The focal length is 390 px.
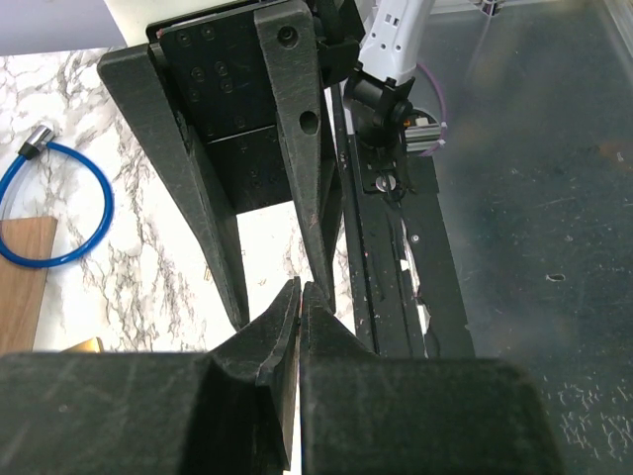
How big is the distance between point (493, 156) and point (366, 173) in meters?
0.203

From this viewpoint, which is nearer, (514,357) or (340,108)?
(514,357)

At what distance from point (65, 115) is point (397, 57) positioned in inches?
22.74

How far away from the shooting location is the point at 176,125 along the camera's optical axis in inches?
6.11

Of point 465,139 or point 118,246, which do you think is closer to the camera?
point 118,246

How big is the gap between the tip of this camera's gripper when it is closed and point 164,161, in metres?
0.078

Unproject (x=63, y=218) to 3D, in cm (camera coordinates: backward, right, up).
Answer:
(-59.6, -39.7, 3.7)

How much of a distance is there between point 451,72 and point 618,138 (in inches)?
11.22

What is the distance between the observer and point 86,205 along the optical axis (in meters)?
0.603

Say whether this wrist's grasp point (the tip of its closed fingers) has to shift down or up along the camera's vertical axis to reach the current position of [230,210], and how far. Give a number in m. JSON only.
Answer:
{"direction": "up", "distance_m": 0.035}

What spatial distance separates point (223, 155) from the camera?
190 millimetres

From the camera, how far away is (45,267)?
1.819ft

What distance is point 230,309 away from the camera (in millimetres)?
164

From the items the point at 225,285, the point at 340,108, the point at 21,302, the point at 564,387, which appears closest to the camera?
the point at 225,285

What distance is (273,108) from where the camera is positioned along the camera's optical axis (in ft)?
0.582

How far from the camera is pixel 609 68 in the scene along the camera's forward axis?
66.1 centimetres

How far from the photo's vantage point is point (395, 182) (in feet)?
1.932

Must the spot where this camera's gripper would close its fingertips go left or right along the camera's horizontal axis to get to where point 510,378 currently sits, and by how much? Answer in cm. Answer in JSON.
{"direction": "right", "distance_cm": 2.3}

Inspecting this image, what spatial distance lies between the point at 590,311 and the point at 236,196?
525 millimetres

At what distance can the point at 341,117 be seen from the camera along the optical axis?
2.120 feet

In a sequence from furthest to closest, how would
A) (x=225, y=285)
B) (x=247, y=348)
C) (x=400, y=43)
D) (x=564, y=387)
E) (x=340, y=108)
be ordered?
(x=340, y=108) > (x=564, y=387) > (x=400, y=43) > (x=225, y=285) > (x=247, y=348)

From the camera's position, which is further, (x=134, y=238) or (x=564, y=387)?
(x=134, y=238)

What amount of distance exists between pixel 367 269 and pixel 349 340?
467 mm

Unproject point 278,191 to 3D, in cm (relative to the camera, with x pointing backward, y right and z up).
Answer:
(-21.5, -2.3, 2.8)

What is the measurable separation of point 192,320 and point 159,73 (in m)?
0.434

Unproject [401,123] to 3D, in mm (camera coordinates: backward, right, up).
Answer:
(-518, 110, 159)

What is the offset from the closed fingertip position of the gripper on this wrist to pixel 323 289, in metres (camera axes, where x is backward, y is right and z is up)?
(-0.015, 0.008, -0.001)
